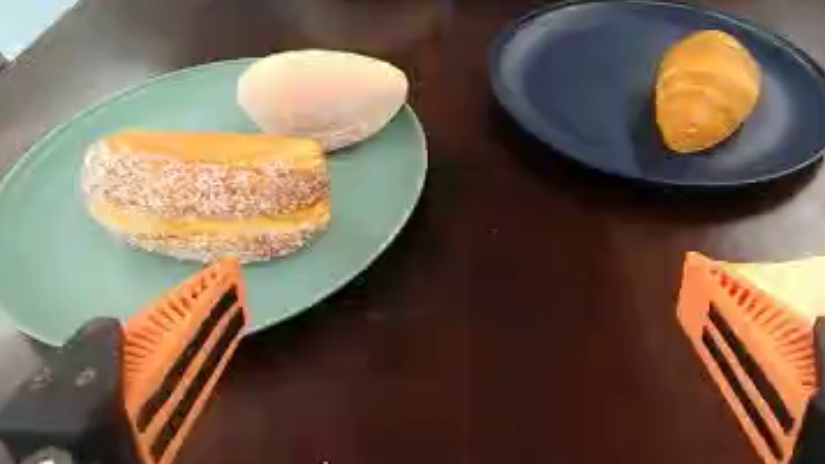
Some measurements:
- what move in the camera's directions, left/right, up/down and forward/back, gets the croissant seen at 705,100 to where the navy plate seen at 571,70 is?
- 72 mm to the left, 33 mm up, 82 mm forward.
- Which direction, right or left, would a robot push the navy plate seen at 571,70 to get it to the green plate seen at 54,268?
- Left.
- In the picture, is the green plate seen at 54,268 further left or further right than the roll?
- Left.
- Moving the navy plate seen at 571,70 so it sits at the roll: farther from the camera, or closer to the camera?
- Closer.
- For the roll to reach the navy plate seen at 571,70, which vertical direction in the image does it need to move?
- Up.
